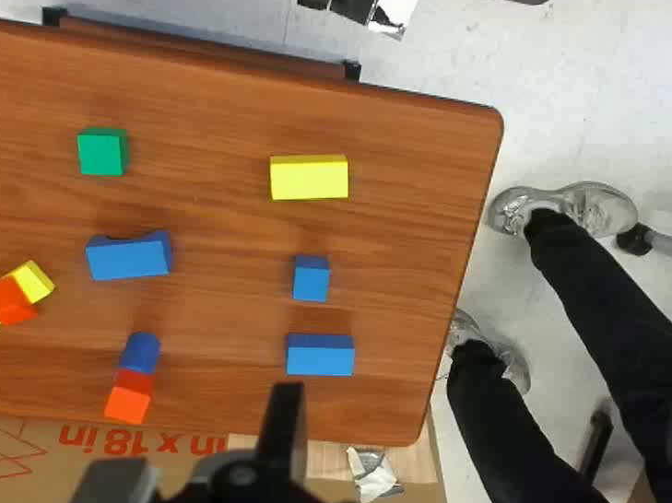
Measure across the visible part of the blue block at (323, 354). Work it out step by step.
Physical size ≈ 5.9 cm
Endpoints: (287, 354), (354, 354)
Size in the image = 354 - 287 = 67 px
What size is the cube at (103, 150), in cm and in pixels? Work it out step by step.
Physical size ≈ 3.4 cm
Endpoints: (103, 127), (103, 175)
Size in the image = 175 - 127 = 48 px
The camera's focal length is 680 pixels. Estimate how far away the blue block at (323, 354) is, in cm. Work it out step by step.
Depth = focal length · physical size / size in the image = 680 · 5.9 / 67 = 59.9 cm
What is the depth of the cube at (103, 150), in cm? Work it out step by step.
Depth = focal length · physical size / size in the image = 680 · 3.4 / 48 = 48.2 cm
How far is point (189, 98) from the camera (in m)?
0.510
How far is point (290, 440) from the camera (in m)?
0.127
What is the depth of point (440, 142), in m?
0.545
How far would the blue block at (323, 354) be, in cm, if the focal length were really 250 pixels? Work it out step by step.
Depth = focal length · physical size / size in the image = 250 · 5.9 / 67 = 22.0 cm
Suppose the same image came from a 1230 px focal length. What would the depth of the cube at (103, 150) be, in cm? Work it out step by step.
Depth = focal length · physical size / size in the image = 1230 · 3.4 / 48 = 87.1 cm
